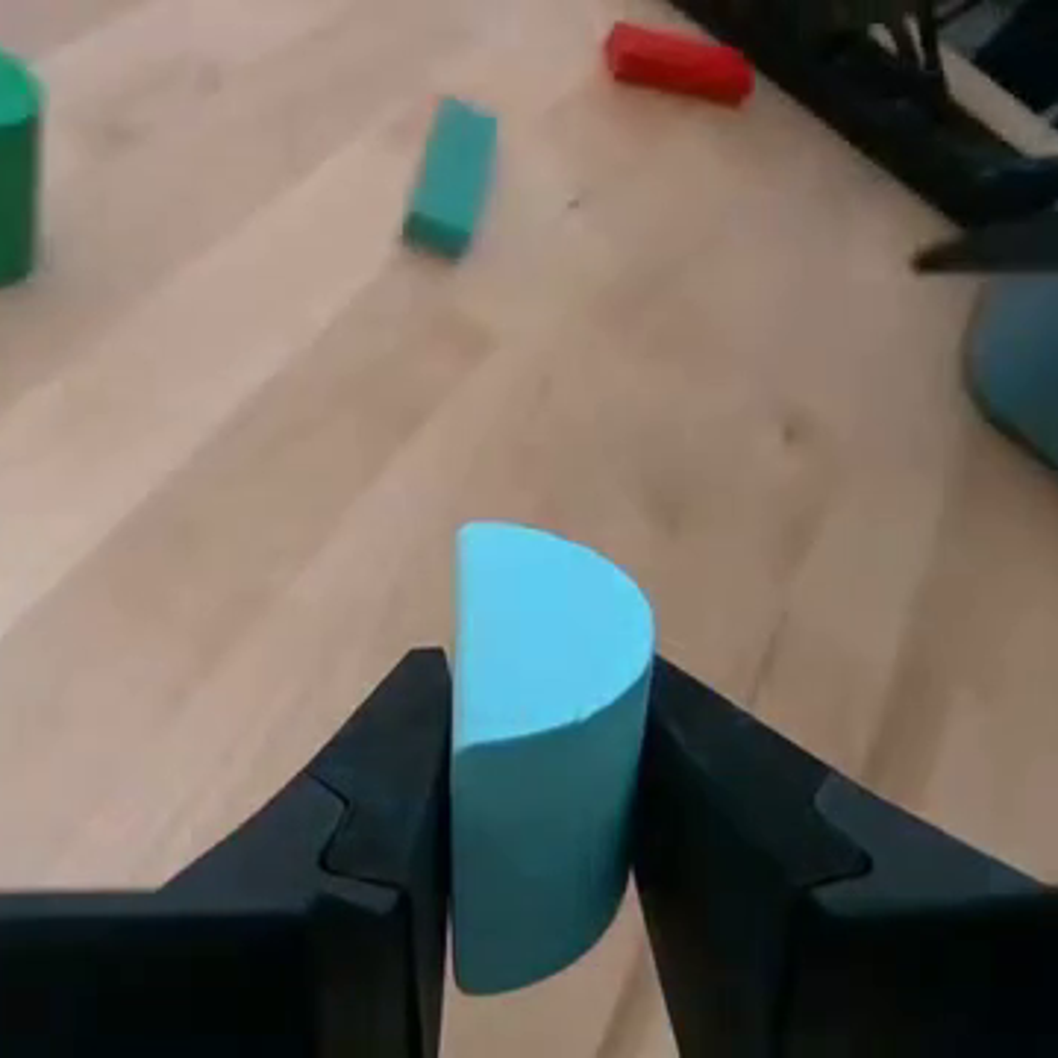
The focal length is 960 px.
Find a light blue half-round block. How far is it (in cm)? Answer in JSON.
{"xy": [536, 736], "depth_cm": 7.4}
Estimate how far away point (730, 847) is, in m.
0.066
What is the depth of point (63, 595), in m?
0.251
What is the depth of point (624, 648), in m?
0.084
